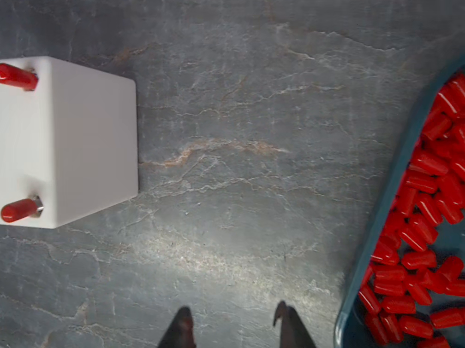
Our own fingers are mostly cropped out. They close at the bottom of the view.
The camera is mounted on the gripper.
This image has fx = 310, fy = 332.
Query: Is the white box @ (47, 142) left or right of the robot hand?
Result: left
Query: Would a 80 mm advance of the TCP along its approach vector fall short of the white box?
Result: yes
